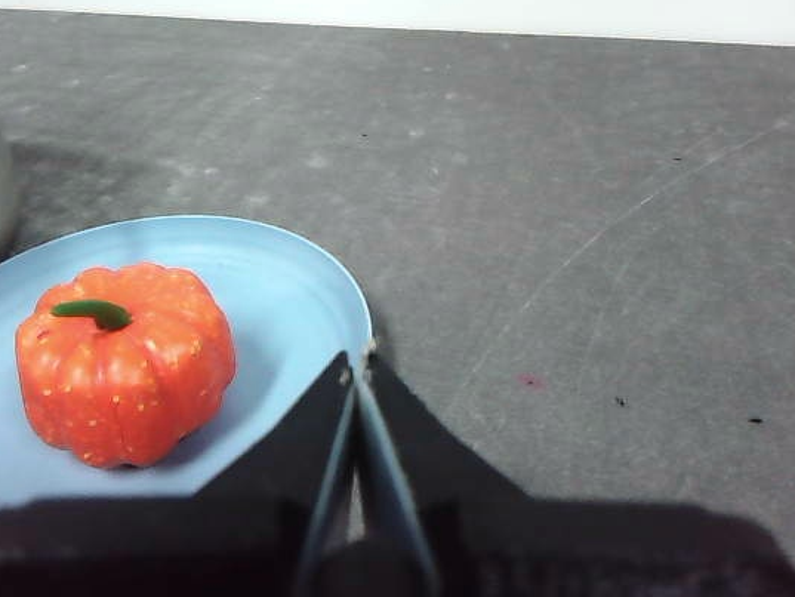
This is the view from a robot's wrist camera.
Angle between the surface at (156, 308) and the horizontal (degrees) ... 2
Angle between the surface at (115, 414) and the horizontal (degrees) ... 77
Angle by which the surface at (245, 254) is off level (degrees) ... 40
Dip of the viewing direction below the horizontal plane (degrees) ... 39
